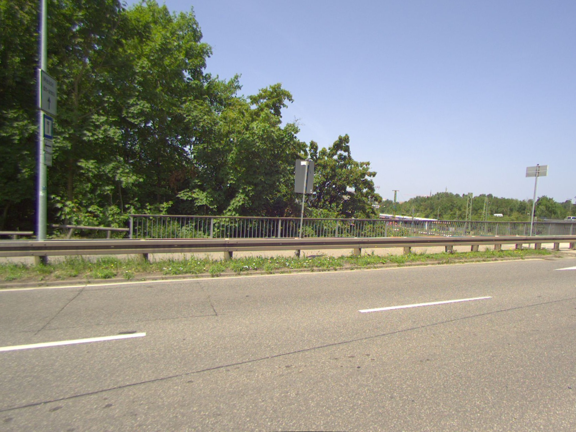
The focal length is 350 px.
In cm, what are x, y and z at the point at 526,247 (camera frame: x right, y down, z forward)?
(970, 123, 1381)

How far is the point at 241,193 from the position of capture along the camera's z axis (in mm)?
12636

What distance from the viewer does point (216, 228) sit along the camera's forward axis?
43.4 feet

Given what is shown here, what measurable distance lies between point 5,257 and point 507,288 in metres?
11.7

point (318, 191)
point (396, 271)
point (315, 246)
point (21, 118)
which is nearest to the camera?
point (396, 271)

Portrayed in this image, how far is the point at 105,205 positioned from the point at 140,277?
4961 mm

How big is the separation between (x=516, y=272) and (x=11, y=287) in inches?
454

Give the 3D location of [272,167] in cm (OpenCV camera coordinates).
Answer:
(-55, -171, 1312)

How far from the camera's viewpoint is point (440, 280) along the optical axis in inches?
310

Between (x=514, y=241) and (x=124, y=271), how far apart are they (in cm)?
1423

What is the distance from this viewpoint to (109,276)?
768 centimetres

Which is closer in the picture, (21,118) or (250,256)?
(250,256)

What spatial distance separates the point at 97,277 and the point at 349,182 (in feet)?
37.4

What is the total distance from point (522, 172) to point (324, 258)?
10.6 meters

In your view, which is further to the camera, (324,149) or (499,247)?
(324,149)

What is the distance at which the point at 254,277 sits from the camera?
7.99 meters

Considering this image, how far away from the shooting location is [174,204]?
603 inches

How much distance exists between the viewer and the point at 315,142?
17.1m

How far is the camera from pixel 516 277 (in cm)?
839

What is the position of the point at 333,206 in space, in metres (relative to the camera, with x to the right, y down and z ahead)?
(2.09, -0.44, 16.04)

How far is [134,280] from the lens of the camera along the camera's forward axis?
7.52 metres

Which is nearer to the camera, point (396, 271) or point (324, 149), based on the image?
point (396, 271)

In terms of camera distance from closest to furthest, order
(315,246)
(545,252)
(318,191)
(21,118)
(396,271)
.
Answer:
(396,271) < (315,246) < (21,118) < (545,252) < (318,191)
